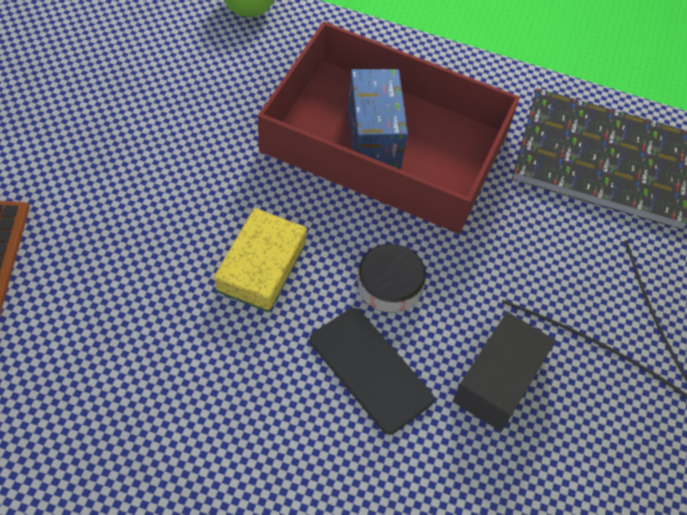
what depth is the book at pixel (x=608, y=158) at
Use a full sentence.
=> In camera coordinates, the book at pixel (x=608, y=158) has a depth of 1.23 m.
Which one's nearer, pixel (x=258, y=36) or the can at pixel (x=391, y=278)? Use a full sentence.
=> Looking at pixel (x=258, y=36) and the can at pixel (x=391, y=278), what sits nearer the lens is the can at pixel (x=391, y=278).
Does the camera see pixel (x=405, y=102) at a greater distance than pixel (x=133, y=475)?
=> yep
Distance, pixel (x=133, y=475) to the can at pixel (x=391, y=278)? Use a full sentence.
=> Pixel (x=133, y=475) and the can at pixel (x=391, y=278) sit about 0.37 m from each other.
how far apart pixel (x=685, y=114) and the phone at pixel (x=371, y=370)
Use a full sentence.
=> Going straight from pixel (x=685, y=114) to the phone at pixel (x=371, y=370) covers 0.65 m.
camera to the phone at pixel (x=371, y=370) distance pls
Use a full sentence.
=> The depth at the phone at pixel (x=371, y=370) is 1.04 m.
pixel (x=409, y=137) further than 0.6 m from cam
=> yep
